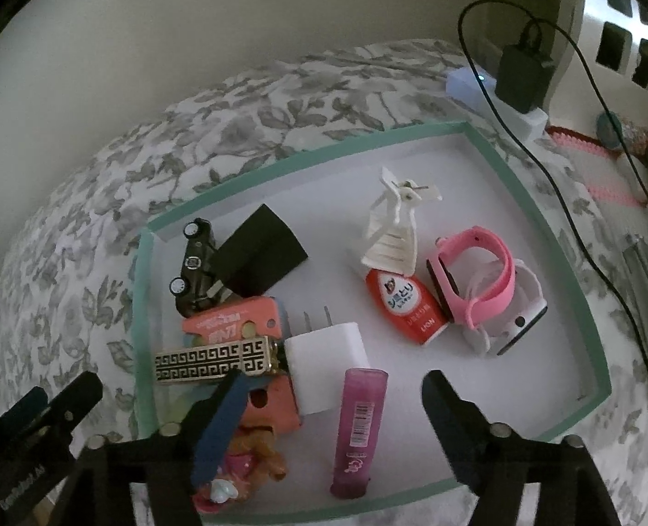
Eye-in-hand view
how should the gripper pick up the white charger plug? grip the body, avoid the metal prongs
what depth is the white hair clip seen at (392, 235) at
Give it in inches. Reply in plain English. The depth of the white hair clip seen at (392, 235) is 5.7 inches.
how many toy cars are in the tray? there is one toy car in the tray.
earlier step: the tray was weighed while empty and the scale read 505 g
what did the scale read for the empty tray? the scale read 505 g.
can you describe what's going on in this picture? a robot gripper is reaching over a white tray with a green rim that holds a mix of small items, all sitting on a floral-patterned cloth.
